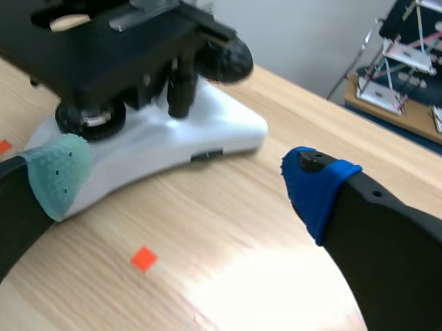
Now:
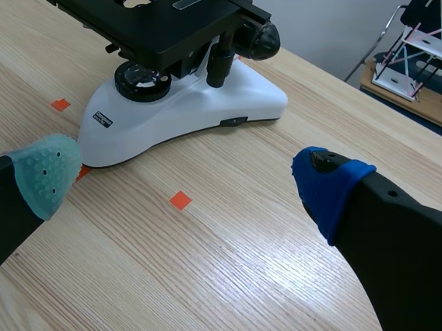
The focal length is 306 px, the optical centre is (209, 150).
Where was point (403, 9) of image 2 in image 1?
[381, 23]
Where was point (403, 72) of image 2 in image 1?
[387, 85]
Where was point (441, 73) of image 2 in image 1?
[424, 85]
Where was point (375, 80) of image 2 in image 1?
[359, 95]
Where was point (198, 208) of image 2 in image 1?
[165, 267]
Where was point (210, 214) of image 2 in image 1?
[181, 275]
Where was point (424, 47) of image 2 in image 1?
[405, 60]
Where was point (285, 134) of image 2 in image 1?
[268, 165]
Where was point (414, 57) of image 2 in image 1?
[396, 70]
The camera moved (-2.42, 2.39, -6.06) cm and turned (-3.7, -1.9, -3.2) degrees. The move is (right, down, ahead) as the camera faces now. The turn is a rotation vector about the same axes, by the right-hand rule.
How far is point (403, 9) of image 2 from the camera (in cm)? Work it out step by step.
Match in image 1: (381, 23)
Lens distortion: small
Corrected for the turn = (381, 23) rotated by (3.7, 1.9, 3.2) degrees = (408, 7)
Disparity in x = 408 - 403 = 5 px, too small to triangulate
Estimated depth ≈ 111.8 cm
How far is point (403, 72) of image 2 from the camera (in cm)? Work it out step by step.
Match in image 1: (387, 85)
Lens distortion: small
Corrected for the turn = (387, 85) rotated by (3.7, 1.9, 3.2) degrees = (408, 73)
Disparity in x = 408 - 403 = 5 px, too small to triangulate
Estimated depth ≈ 113.9 cm
